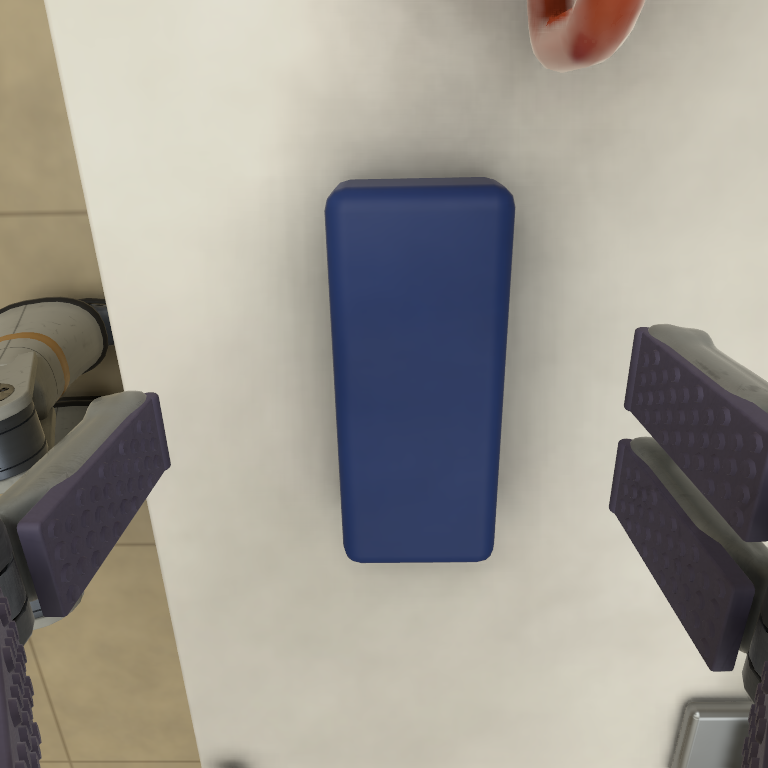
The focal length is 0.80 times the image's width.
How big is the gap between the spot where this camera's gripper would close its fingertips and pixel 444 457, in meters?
0.059

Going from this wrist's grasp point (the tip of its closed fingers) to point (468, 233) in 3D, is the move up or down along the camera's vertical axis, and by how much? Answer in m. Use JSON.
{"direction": "up", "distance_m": 0.051}

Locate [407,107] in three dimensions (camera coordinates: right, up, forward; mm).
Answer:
(7, 78, 175)

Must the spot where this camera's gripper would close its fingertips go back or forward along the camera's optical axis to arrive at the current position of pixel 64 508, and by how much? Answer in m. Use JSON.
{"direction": "back", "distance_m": 0.032}

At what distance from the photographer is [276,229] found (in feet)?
0.620

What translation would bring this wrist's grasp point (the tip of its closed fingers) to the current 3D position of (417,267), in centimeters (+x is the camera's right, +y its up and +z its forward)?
(0.7, 4.3, 3.3)

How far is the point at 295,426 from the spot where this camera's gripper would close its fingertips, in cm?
9.2

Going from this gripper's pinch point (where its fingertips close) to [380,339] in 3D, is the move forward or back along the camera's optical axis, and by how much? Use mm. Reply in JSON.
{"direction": "forward", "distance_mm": 41}

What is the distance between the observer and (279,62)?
171 millimetres

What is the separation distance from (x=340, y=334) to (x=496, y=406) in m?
0.050

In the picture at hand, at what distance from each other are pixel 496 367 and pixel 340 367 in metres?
0.044

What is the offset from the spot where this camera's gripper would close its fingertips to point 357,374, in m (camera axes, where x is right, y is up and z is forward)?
(-0.009, 0.015, 0.046)

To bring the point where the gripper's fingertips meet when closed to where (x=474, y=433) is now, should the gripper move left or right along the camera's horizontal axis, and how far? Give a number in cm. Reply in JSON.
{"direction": "right", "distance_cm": 2.5}

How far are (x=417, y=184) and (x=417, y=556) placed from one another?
4.51 inches

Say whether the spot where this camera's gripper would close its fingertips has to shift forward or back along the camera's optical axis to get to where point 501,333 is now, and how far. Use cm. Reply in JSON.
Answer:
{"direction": "forward", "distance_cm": 4.1}

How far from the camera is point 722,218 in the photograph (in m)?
0.186

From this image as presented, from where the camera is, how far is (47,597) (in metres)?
0.096

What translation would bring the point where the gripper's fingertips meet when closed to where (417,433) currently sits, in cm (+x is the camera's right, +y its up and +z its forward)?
(0.8, -0.2, 5.3)

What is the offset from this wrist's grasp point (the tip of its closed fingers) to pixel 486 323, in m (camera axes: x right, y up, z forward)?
(0.026, 0.029, 0.039)

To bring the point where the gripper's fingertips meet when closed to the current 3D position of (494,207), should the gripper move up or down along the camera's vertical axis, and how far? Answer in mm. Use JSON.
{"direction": "up", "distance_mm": 57}
